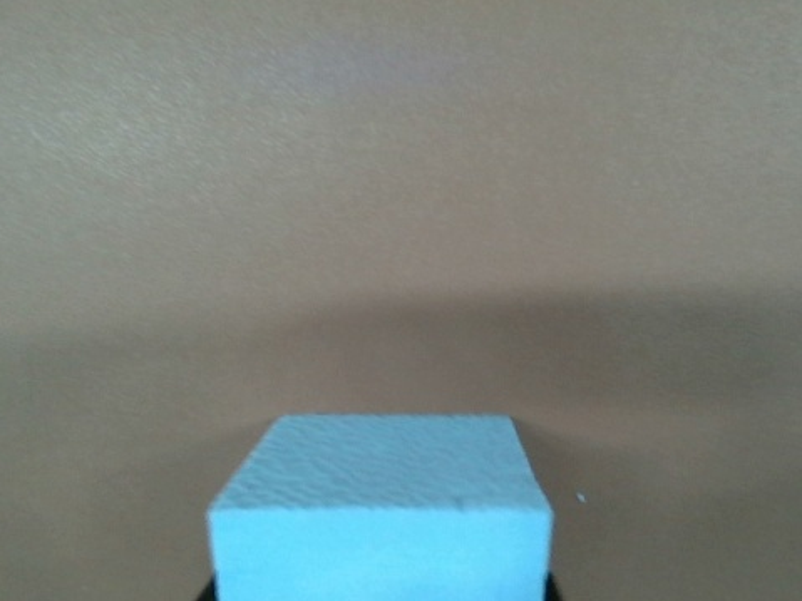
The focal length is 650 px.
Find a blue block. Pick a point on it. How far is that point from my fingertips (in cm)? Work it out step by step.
Where the fingertips would meet: at (390, 600), depth: about 16.4 cm
Blue block: at (382, 541), depth: about 11.3 cm
Ahead = object depth - fingertip depth = 11.3 - 16.4 = -5.1 cm
Right of the fingertips: about 0.2 cm
Down from the fingertips: about -2.9 cm
Total distance = sqrt(ahead^2 + right^2 + down^2) = sqrt((-5.1)^2 + 0.2^2 + (-2.9)^2) = 5.9 cm
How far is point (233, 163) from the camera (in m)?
0.156
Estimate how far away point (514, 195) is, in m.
0.159
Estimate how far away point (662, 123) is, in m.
0.155
